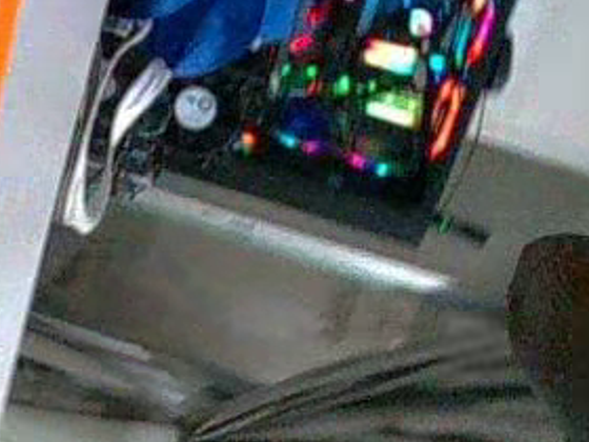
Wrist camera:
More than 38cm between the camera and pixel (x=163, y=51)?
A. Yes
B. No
A
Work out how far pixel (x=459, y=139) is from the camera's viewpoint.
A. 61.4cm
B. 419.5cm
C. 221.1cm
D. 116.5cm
D
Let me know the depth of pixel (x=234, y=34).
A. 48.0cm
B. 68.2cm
B
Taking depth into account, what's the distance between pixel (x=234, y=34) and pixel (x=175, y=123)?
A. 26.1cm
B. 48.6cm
A
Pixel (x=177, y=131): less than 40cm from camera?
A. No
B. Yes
A
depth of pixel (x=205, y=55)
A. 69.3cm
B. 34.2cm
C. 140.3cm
A
